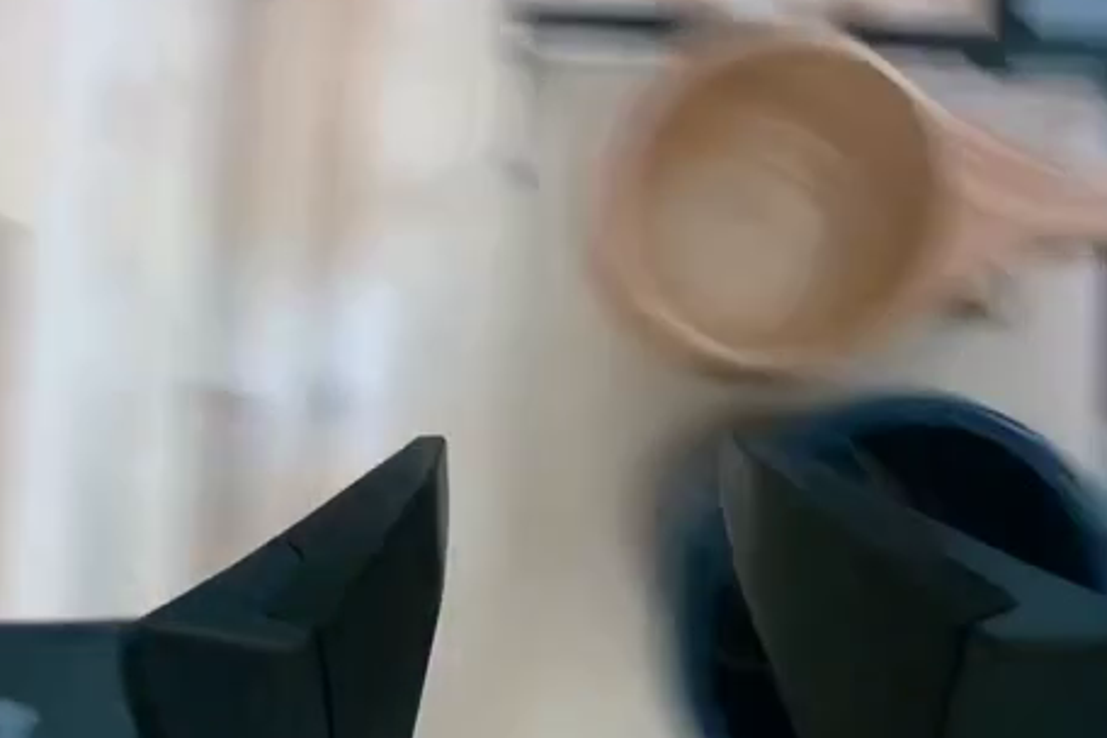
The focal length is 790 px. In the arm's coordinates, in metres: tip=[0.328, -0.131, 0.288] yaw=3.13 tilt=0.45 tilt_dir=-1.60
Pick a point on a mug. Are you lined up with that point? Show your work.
Mug: pixel (821, 209)
Going straight down, the gripper lands at: (526, 428)
Error right in the picture ≈ 0.083 m
Error up in the picture ≈ 0.068 m
Picture right, in the arm's axes = (cos(yaw), sin(yaw)) = (cos(3.13), sin(3.13)) = (-1.000, 0.012)
Picture up, in the arm's axes = (-sin(yaw), cos(yaw)) = (-0.012, -1.000)
Move = error right × picture right + error up × picture up = 0.083 × (-1.000, 0.012) + 0.068 × (-0.012, -1.000) = (-0.084, -0.067) m
Goal = tip + move = (0.328, -0.131) + (-0.084, -0.067) = (0.244, -0.198) m
Distance to move = √((-0.084)² + (-0.067)²) = 0.107 m
Lined up (within 0.02 m)? 0.107 ≥ 0.02, so no
